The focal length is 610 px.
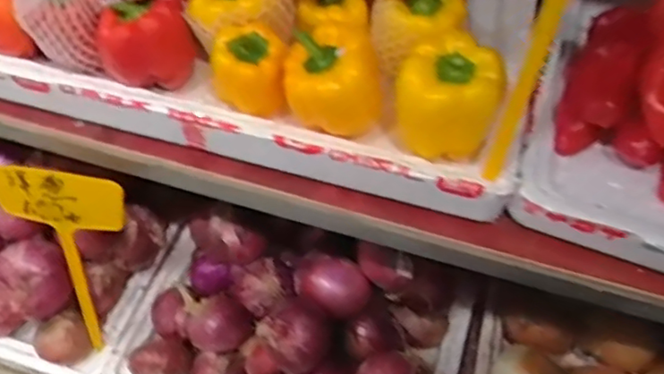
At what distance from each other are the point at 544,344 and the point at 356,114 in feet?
1.778

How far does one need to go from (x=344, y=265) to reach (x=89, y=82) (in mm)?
374

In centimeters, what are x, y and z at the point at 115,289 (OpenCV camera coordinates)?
(-31.4, 14.9, 87.0)

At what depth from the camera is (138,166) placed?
2.079 feet

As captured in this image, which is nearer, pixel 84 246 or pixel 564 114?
pixel 564 114

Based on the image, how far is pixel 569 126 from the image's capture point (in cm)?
60.6

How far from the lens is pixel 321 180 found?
23.16 inches

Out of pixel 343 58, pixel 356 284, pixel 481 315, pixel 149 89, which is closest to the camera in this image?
pixel 343 58

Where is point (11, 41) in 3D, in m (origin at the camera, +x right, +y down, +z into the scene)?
(-0.324, -0.147, 0.596)

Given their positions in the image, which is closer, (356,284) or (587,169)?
(587,169)

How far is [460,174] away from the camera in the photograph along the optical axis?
554 mm

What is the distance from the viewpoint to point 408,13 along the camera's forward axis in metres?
0.586

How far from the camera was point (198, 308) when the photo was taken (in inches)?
31.86

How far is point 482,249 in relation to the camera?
0.577 m

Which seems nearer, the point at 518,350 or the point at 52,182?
the point at 52,182

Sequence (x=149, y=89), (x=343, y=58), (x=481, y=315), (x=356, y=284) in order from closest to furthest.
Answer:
(x=343, y=58) → (x=149, y=89) → (x=356, y=284) → (x=481, y=315)

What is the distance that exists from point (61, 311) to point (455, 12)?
2.064 feet

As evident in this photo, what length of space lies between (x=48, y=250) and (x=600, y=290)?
64.6 cm

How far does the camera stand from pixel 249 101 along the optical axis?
1.889 feet

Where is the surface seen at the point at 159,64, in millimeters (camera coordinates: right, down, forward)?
(-165, -117, 577)

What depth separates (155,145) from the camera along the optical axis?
60.8 centimetres

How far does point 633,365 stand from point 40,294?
784mm

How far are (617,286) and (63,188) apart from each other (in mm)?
547
